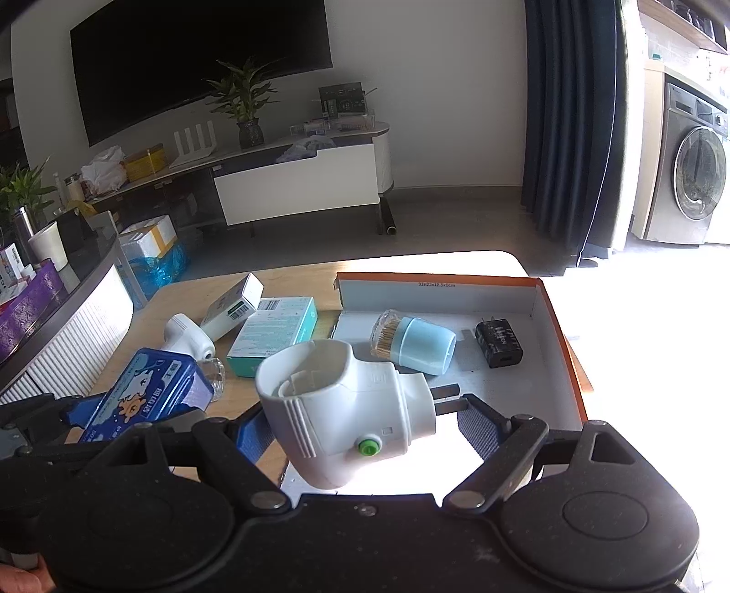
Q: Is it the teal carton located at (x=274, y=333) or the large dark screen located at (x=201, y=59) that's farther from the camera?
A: The large dark screen.
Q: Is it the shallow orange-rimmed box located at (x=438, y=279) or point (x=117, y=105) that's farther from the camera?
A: Point (x=117, y=105).
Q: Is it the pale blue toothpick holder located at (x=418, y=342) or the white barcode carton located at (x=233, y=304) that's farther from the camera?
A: The white barcode carton.
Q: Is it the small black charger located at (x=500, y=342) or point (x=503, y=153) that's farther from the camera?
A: Point (x=503, y=153).
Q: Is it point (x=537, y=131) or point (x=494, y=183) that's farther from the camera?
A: Point (x=494, y=183).
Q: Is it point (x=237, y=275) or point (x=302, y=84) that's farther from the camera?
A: Point (x=302, y=84).
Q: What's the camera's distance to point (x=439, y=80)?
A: Roughly 117.4 cm.
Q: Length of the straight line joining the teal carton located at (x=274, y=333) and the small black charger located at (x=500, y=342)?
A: Roughly 21.3 cm.
